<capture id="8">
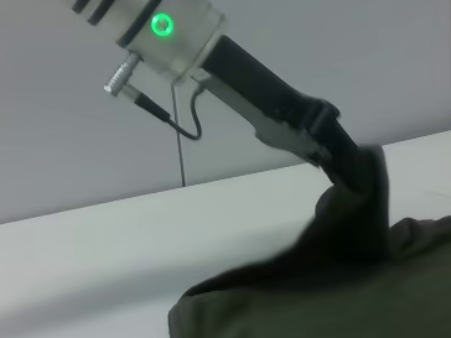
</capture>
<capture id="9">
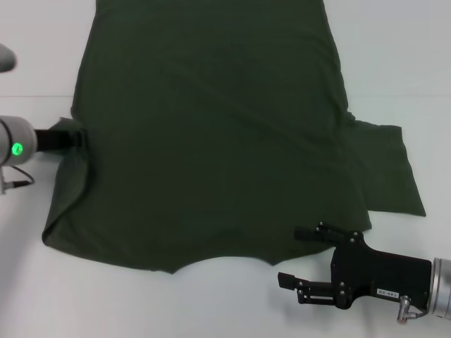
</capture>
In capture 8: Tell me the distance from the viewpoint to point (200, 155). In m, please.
0.863 m

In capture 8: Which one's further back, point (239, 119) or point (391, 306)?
point (239, 119)

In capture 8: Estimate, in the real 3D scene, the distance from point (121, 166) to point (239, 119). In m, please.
0.150 m

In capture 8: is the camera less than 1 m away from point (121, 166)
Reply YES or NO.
YES

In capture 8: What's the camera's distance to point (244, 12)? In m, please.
0.847 m

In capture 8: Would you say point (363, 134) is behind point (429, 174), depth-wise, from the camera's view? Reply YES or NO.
YES

